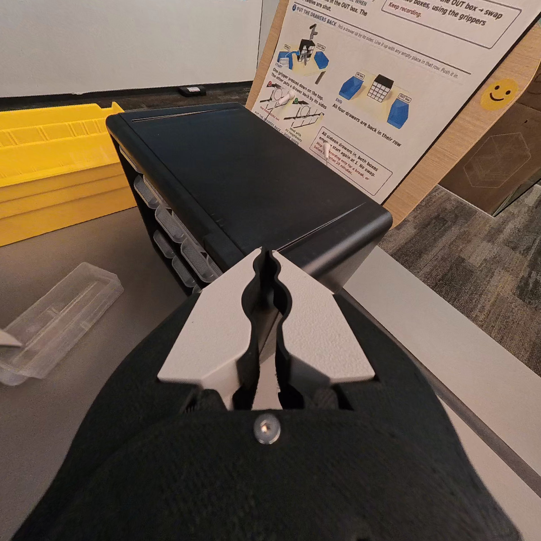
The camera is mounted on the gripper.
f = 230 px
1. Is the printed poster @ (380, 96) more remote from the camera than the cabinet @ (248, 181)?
yes
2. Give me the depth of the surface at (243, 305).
around 9.1 centimetres
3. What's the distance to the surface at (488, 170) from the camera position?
around 191.0 centimetres
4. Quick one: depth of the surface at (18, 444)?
around 23.5 centimetres
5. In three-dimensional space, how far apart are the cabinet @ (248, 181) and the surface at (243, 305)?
around 14.7 centimetres
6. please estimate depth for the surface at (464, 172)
around 203.1 centimetres
